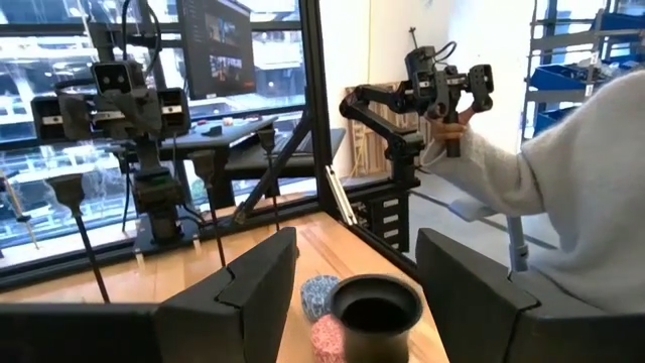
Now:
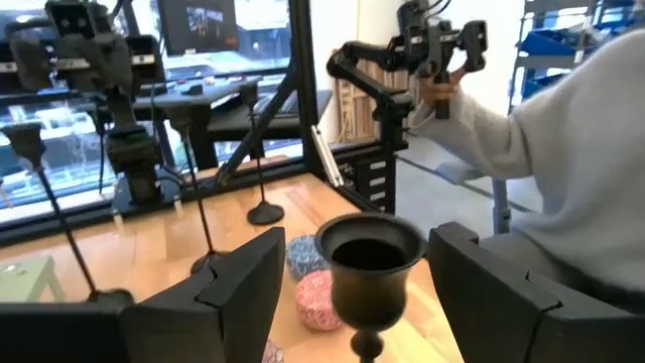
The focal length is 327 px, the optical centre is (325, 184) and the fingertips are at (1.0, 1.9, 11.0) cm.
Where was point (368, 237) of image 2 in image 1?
[378, 297]
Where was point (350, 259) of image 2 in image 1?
[359, 319]
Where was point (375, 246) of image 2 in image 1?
[384, 305]
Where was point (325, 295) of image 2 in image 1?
[339, 338]
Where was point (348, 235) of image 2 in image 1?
[358, 294]
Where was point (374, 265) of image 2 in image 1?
[381, 326]
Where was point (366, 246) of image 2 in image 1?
[376, 304]
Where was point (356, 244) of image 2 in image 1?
[365, 303]
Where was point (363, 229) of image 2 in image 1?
[373, 289]
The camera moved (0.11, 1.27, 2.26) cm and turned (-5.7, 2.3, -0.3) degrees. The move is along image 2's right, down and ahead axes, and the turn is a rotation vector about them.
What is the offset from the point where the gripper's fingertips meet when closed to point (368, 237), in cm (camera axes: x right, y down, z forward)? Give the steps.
Same point in image 1: (378, 297)
Lens distortion: small
Corrected for the turn = (378, 297) rotated by (5.7, -2.3, 0.3) degrees = (363, 261)
Disparity in y = 261 - 237 = 24 px
Pixels from centre = 261 - 184 = 77 px
Depth = (focal length * move down - pixels from centre * move ahead) / disparity = (327 * 1.27 - 77 * 2.26) / 24 = (415.29 - 174.02) / 24 = 241.27 / 24 = 10.1 cm
Right of the camera = (x - centre x) * depth / focal length = (368 - 325) * 10.1 / 327 = 1.3 cm
Down from the camera = (y - centre y) * depth / focal length = (237 - 184) * 10.1 / 327 = 1.6 cm
Offset = (right, down, depth) - fingertips = (1.3, 1.6, 10.1) - (1.0, 1.9, 11.0) = (0.3, -0.3, -0.9) cm
Between the fingers? yes
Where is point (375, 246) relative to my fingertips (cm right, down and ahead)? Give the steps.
Same point in image 1: (384, 305)
Lens distortion: small
Corrected for the turn = (384, 305) rotated by (5.7, -2.3, 0.3) degrees = (368, 269)
Disparity in y = 269 - 246 = 23 px
Pixels from centre = 269 - 184 = 85 px
Depth = (focal length * move down - pixels from centre * move ahead) / disparity = (327 * 1.27 - 85 * 2.26) / 23 = (415.29 - 192.1) / 23 = 223.19 / 23 = 9.7 cm
Right of the camera = (x - centre x) * depth / focal length = (375 - 325) * 9.7 / 327 = 1.5 cm
Down from the camera = (y - centre y) * depth / focal length = (246 - 184) * 9.7 / 327 = 1.8 cm
Offset = (right, down, depth) - fingertips = (1.5, 1.8, 9.7) - (1.0, 1.9, 11.0) = (0.5, -0.1, -1.3) cm
Between the fingers? yes
